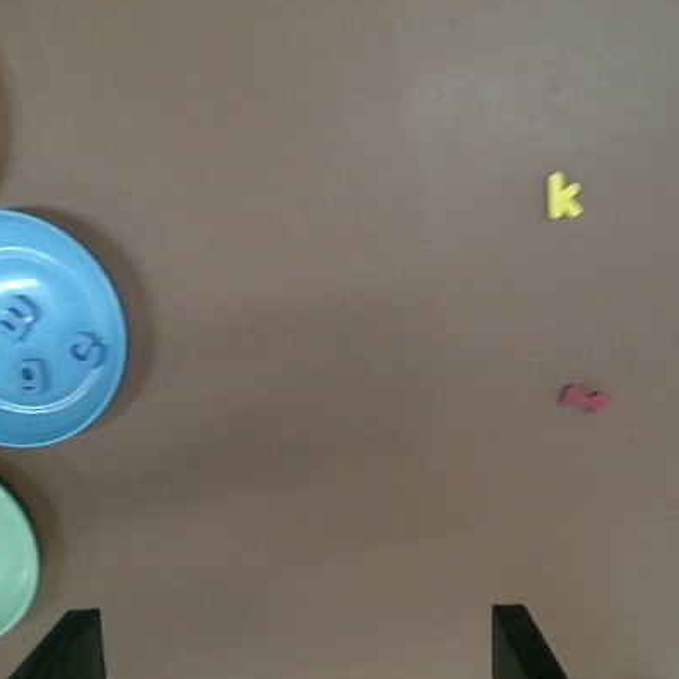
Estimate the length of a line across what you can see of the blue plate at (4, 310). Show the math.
Physical span ~ 19.6 cm
Opposite edges: (7, 211), (7, 445)
Span in pixels = 445 - 211 = 234 px
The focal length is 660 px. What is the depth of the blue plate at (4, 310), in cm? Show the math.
Distance from the camera = focal length * physical span / span in pixels = 660 * 19.6 / 234 = 55.3 cm
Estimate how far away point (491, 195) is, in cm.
51.4
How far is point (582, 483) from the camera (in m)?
0.571
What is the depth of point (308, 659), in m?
0.634
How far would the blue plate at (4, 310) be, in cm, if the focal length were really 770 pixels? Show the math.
Distance from the camera = focal length * physical span / span in pixels = 770 * 19.6 / 234 = 64.5 cm
